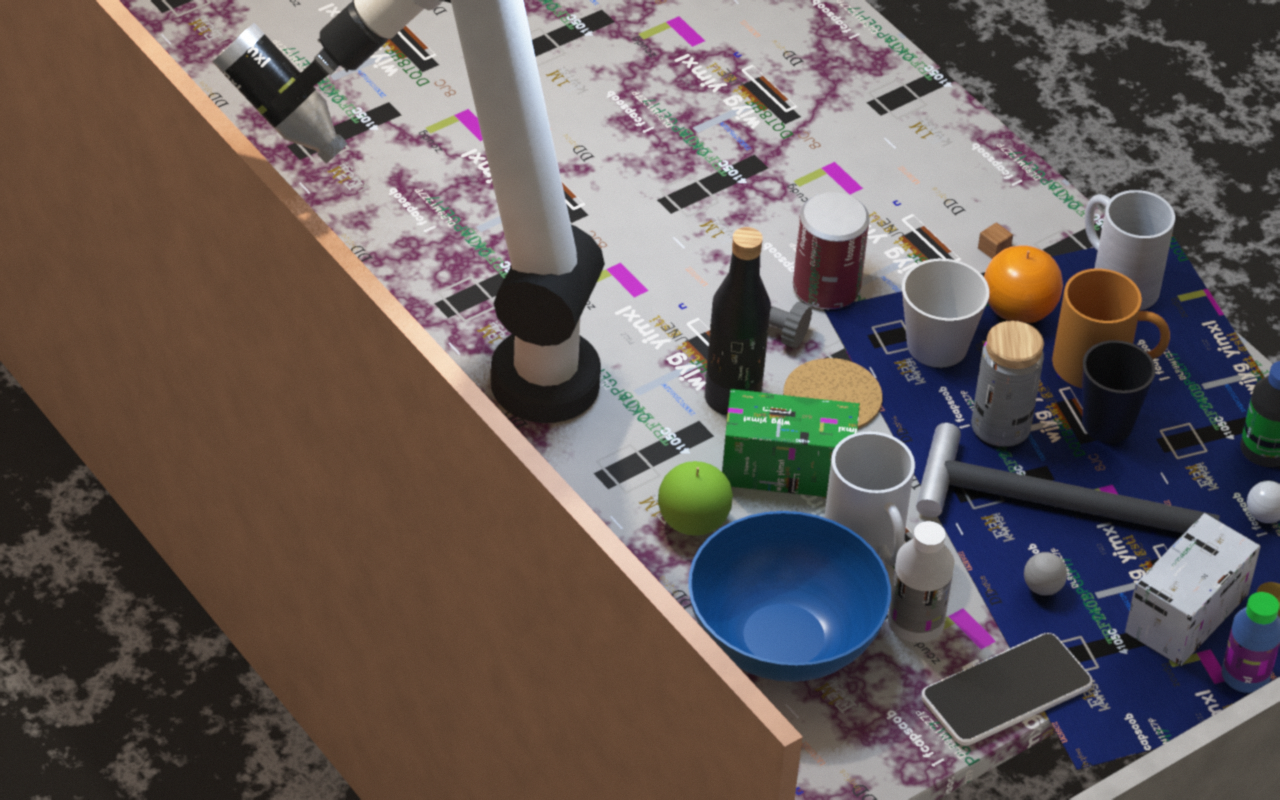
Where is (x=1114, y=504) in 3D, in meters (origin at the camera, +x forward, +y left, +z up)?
(3.871, -0.483, -0.106)

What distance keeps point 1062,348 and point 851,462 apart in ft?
1.026

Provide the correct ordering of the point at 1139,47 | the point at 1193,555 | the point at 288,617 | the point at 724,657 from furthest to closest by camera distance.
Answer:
the point at 1139,47
the point at 288,617
the point at 1193,555
the point at 724,657

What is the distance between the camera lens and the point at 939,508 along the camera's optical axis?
386.6 cm

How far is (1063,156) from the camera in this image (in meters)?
5.183

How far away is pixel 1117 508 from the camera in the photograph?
3871 millimetres

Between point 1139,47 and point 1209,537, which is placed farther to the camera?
point 1139,47

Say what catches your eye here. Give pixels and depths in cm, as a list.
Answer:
- mug (1133,238): 402.1 cm
- bottle (921,585): 370.3 cm

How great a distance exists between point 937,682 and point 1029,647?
0.105 meters

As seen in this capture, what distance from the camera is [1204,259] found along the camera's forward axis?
505.6 cm

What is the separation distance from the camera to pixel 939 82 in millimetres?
4342

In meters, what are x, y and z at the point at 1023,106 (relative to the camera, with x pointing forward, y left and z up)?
(5.249, -0.529, 0.405)

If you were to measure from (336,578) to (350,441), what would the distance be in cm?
25.0

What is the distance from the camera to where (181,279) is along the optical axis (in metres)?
4.169

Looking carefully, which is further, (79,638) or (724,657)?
(79,638)

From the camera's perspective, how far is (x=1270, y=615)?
12.037 ft

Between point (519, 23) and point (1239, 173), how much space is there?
180.6 centimetres

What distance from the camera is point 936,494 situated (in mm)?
3866
